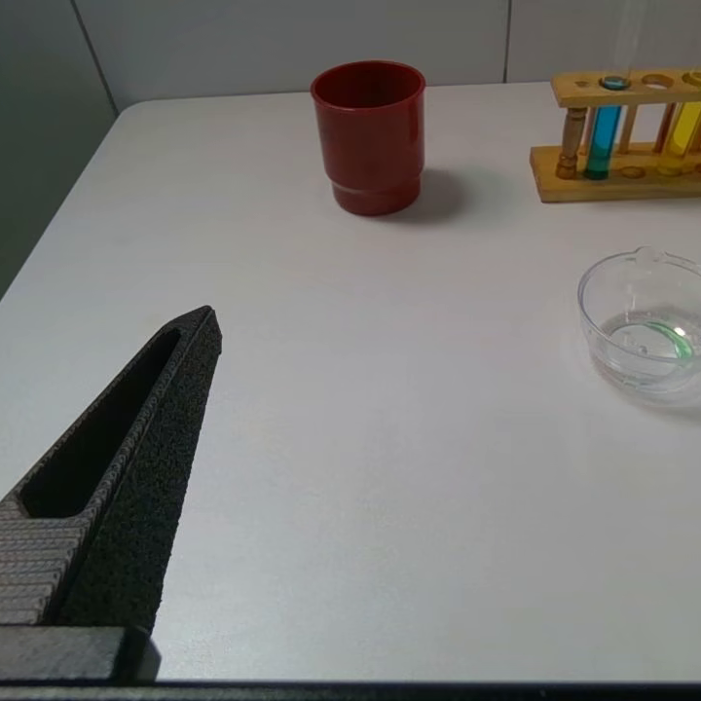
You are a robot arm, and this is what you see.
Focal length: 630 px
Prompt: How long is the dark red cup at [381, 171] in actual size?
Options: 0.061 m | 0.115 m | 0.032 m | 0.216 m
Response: 0.115 m

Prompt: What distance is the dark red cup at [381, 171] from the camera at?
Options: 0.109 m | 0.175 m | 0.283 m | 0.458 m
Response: 0.458 m

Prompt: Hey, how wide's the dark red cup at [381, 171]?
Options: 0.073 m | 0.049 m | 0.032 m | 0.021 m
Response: 0.073 m

